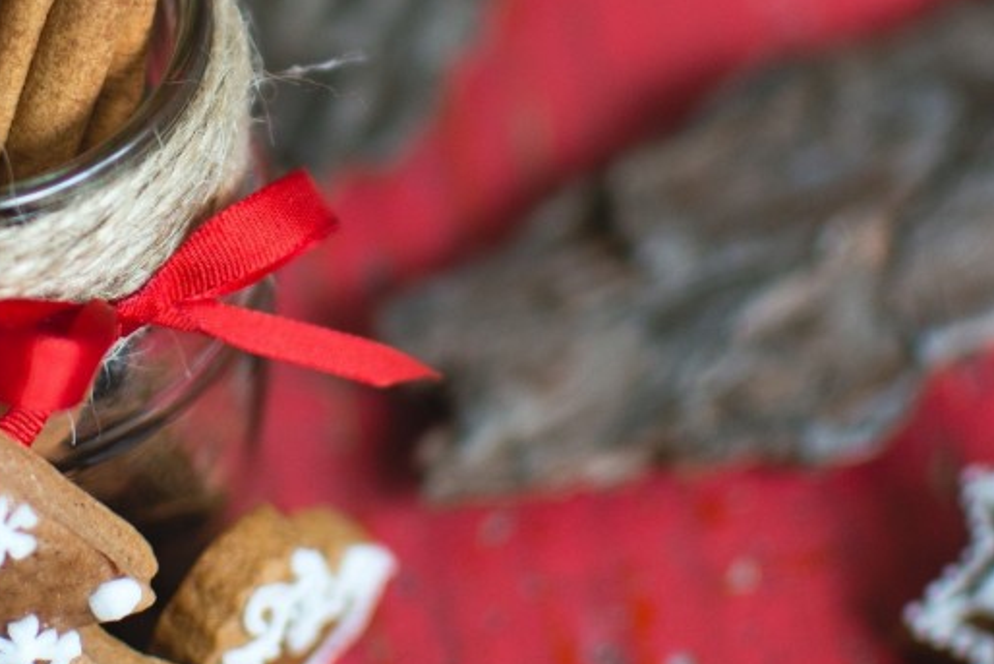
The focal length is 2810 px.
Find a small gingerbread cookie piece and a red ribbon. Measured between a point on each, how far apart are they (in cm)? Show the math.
Small gingerbread cookie piece: at (275, 601), depth: about 33.4 cm
Red ribbon: at (175, 297), depth: about 31.1 cm
Offset across the image: about 3.7 cm
Depth offset = 33.4 - 31.1 = 2.3 cm
Distance = sqrt(offset across the image^2 + depth offset^2) = sqrt(3.7^2 + 2.3^2) = 4.4 cm
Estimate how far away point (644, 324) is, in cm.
39.9
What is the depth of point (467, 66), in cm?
44.9
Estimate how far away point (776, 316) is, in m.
0.40
